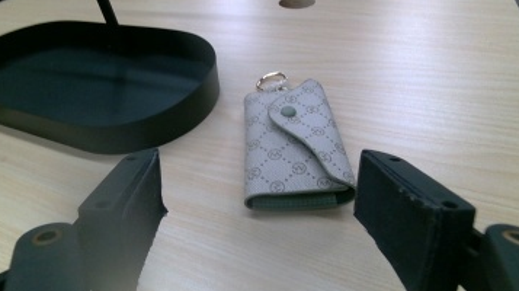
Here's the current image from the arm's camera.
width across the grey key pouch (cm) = 6.3
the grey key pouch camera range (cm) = 19.9
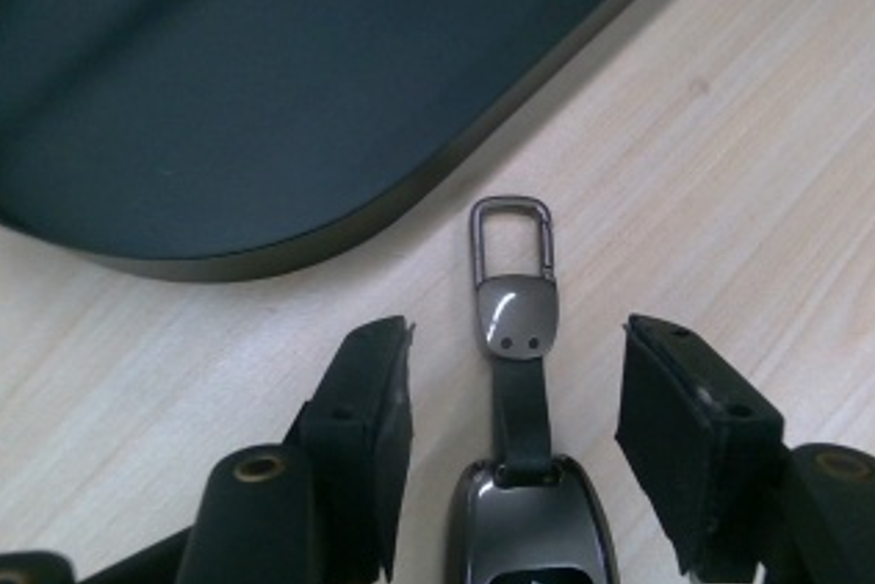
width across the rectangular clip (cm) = 2.1
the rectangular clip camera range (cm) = 15.9
